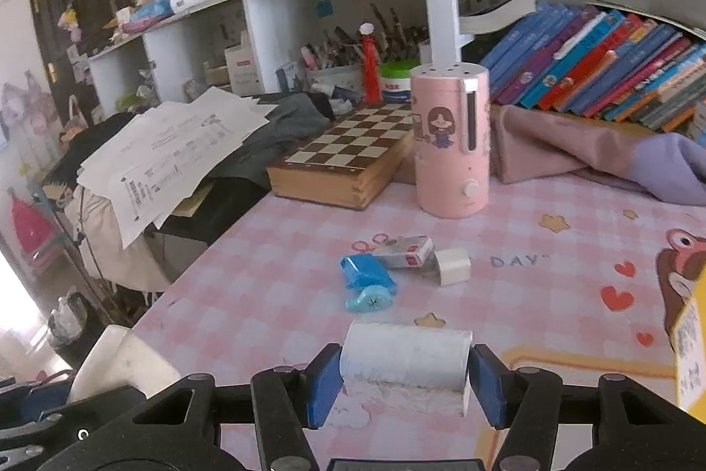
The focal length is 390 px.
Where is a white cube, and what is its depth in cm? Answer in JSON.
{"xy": [453, 266], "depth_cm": 35.3}
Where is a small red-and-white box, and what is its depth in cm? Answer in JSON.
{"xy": [410, 252], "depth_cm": 36.2}
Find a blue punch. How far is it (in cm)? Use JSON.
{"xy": [368, 302], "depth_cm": 34.2}
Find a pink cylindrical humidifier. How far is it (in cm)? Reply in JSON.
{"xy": [452, 142], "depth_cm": 38.8}
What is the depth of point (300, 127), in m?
0.573
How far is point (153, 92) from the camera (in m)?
0.890
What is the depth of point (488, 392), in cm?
10.1
